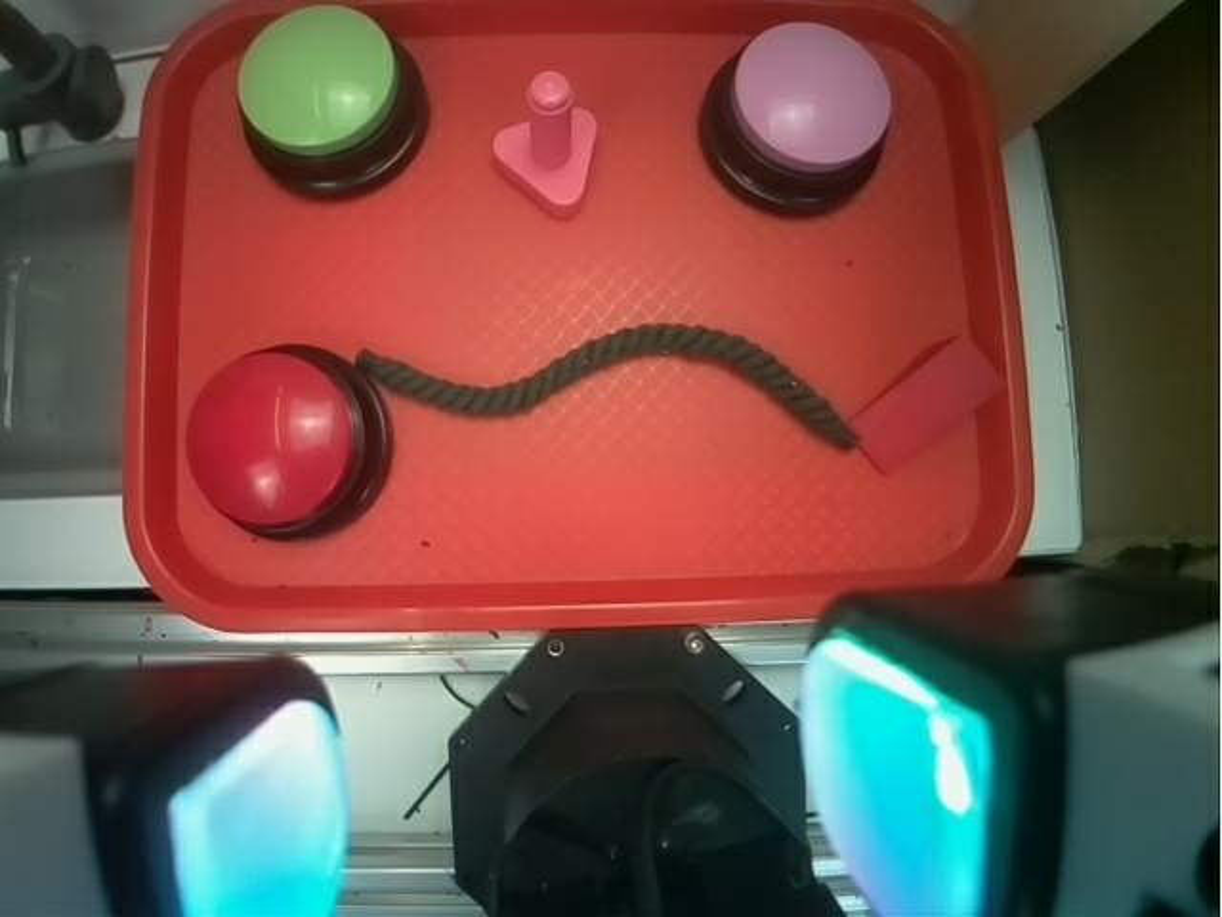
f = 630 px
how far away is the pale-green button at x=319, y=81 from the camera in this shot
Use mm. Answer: 263 mm
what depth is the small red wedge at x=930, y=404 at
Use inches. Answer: 11.1 in
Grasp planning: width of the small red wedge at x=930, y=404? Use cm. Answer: 3.3 cm
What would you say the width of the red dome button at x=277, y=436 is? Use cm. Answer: 8.2 cm
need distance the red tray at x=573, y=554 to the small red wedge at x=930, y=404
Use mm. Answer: 177 mm
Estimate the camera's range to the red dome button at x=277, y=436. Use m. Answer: 0.253 m
